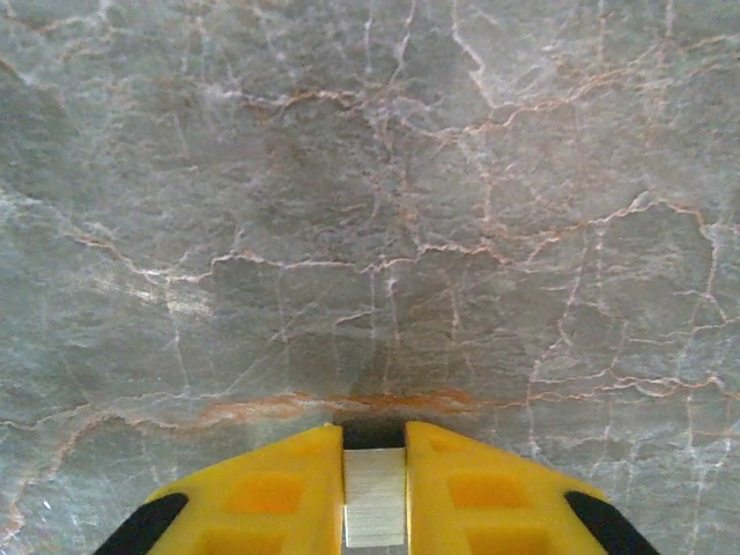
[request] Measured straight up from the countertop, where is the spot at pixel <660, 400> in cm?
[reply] 0.0
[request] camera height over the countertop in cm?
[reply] 7.3
